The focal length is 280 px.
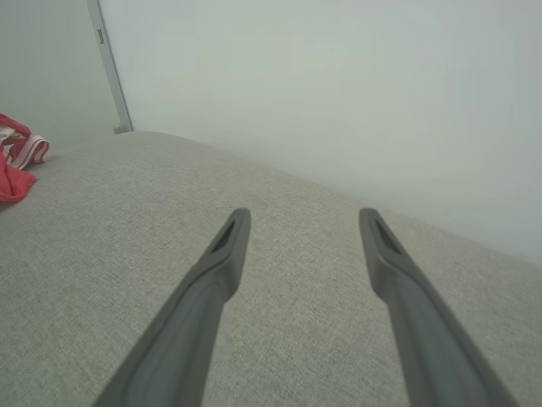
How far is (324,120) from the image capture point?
52.0cm

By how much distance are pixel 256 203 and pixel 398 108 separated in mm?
283

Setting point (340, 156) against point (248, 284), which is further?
point (340, 156)

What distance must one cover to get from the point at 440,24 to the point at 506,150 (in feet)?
0.664

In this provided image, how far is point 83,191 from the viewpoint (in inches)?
14.93

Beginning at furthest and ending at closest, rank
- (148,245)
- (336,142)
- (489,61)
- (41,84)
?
1. (41,84)
2. (336,142)
3. (489,61)
4. (148,245)

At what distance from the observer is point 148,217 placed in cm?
32.8

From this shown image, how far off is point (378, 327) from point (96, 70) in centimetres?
99.1

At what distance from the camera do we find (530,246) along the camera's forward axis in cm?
39.0

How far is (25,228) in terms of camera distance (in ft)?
1.046

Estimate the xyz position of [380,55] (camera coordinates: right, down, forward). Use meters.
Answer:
(0.171, -0.234, 0.410)

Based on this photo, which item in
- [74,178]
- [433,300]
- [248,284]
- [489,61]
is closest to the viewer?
[433,300]

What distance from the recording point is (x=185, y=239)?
297 millimetres

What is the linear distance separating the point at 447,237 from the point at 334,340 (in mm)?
212

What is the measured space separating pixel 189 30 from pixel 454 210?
0.666 metres

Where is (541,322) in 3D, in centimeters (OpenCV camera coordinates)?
(23.6, 10.5, 20.9)

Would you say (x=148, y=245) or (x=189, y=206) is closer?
(x=148, y=245)

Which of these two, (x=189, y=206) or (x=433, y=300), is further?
(x=189, y=206)

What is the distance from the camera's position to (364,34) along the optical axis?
41.2cm

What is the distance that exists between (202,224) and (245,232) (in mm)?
231

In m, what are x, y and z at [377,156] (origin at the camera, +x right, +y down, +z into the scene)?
(0.195, -0.087, 0.485)

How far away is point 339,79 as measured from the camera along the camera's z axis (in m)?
0.468

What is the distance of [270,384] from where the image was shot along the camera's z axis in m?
0.181
